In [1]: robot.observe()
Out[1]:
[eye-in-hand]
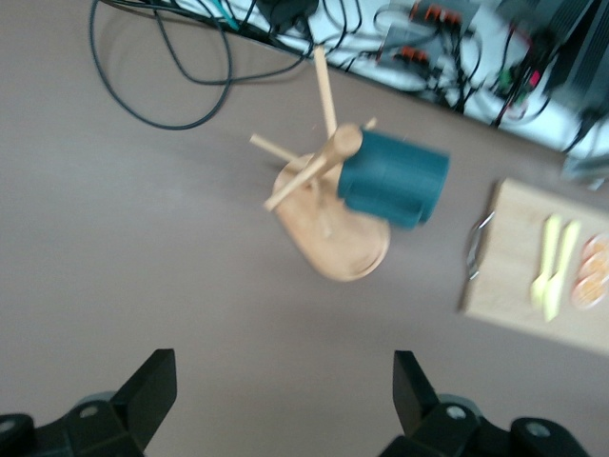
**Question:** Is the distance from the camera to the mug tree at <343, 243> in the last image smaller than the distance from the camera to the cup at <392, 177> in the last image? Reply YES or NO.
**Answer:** NO

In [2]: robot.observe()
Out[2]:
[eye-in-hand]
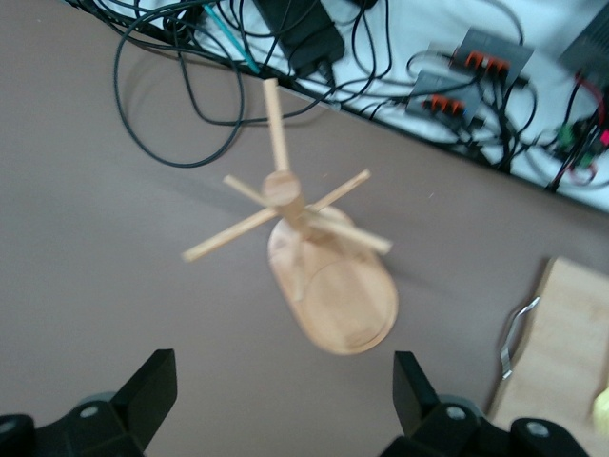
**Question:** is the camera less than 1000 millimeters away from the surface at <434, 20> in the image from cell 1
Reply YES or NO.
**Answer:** YES

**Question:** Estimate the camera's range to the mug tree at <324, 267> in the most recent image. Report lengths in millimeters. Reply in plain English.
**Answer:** Close to 519 millimeters.

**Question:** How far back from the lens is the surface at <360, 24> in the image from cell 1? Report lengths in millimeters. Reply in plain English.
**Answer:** About 612 millimeters from the camera.

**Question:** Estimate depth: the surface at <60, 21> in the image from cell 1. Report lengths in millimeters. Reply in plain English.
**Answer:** About 535 millimeters from the camera.

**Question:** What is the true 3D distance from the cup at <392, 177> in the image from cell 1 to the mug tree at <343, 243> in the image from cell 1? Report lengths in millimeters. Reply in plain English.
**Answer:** Straight line: 255 millimeters.

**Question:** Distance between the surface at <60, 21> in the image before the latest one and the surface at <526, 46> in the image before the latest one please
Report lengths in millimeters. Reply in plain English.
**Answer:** Estimated: 763 millimeters.

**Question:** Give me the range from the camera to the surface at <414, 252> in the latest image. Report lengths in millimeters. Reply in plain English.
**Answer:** Roughly 525 millimeters from the viewpoint.

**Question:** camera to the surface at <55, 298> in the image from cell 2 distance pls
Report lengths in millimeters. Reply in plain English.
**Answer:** Depth: 537 millimeters.

